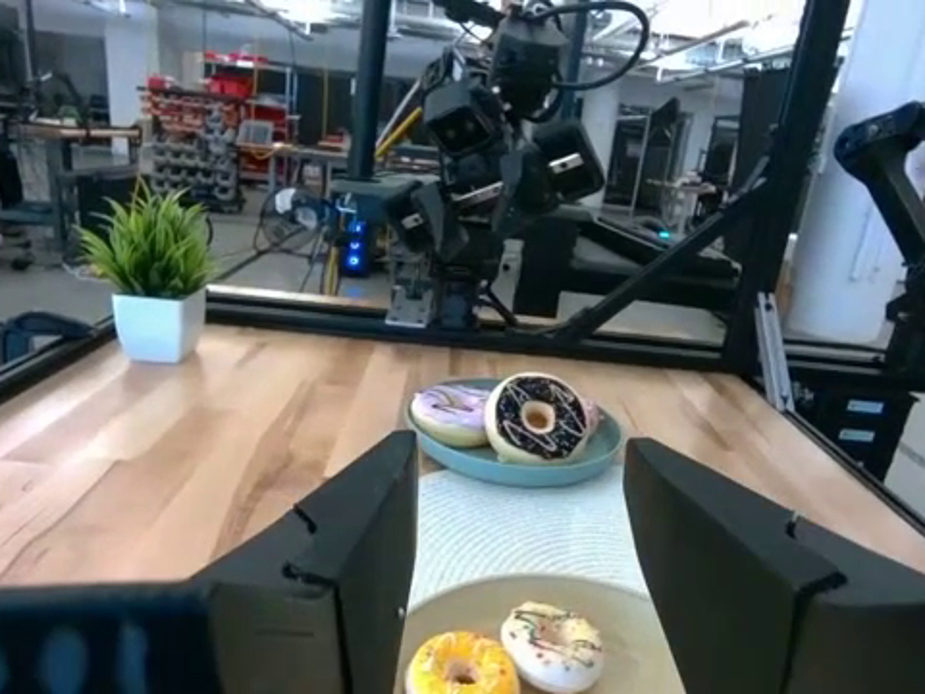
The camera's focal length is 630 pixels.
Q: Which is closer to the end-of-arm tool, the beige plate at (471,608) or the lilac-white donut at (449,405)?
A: beige plate
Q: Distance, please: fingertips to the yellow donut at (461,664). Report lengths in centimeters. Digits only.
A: 18.6
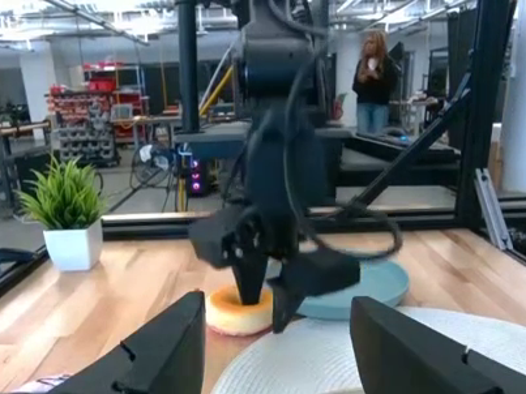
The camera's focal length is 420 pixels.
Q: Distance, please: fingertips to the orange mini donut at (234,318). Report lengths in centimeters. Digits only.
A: 33.4
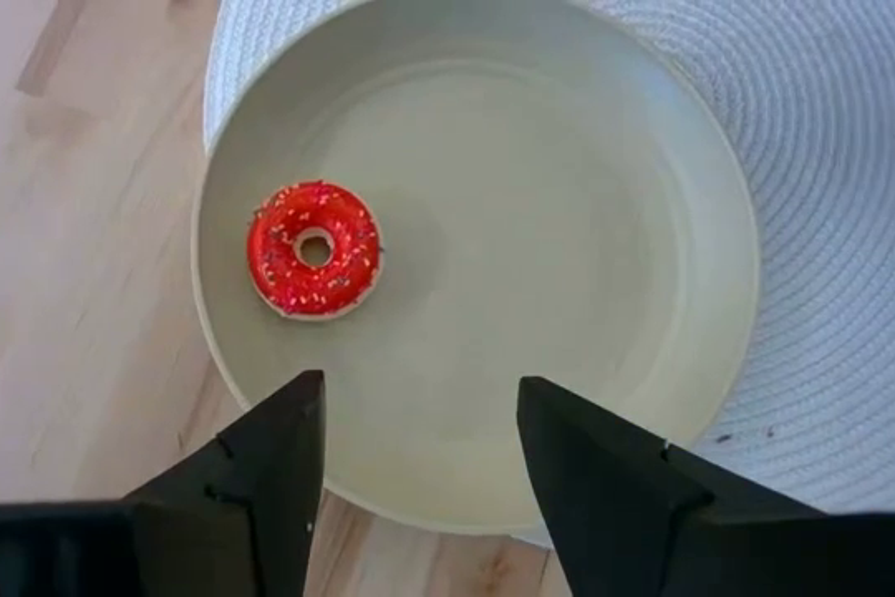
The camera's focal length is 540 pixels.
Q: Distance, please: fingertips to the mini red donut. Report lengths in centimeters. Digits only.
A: 9.9
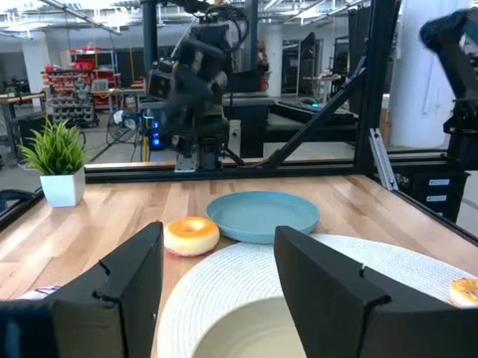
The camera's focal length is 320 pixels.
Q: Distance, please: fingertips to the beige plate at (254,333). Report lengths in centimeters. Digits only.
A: 21.2
